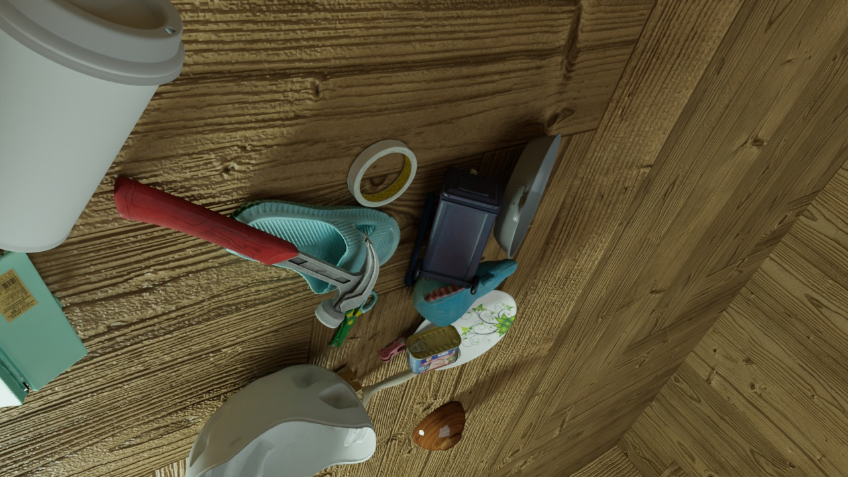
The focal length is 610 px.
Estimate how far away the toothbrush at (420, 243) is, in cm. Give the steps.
Edge pixels: (432, 192), (408, 286)
Real size across the line of sight ~ 15.0 cm
Apparent size = sqrt((432 - 408)**2 + (286 - 192)**2) = 97 px
Depth = focal length * real size / apparent size = 610 * 15.0 / 97 = 94.3 cm
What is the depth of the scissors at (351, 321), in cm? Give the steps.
Edge pixels: (374, 292), (329, 345)
Real size across the line of sight ~ 11.2 cm
Apparent size = sqrt((374 - 329)**2 + (345 - 292)**2) = 70 px
Depth = focal length * real size / apparent size = 610 * 11.2 / 70 = 97.6 cm
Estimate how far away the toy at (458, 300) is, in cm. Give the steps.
Edge pixels: (412, 298), (515, 270)
Real size across the line of sight ~ 17.4 cm
Apparent size = sqrt((515 - 412)**2 + (298 - 270)**2) = 107 px
Depth = focal length * real size / apparent size = 610 * 17.4 / 107 = 99.2 cm
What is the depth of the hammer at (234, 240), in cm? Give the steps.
Edge pixels: (123, 177), (363, 305)
Real size across the line of sight ~ 30.3 cm
Apparent size = sqrt((363 - 123)**2 + (305 - 177)**2) = 272 px
Depth = focal length * real size / apparent size = 610 * 30.3 / 272 = 68.0 cm
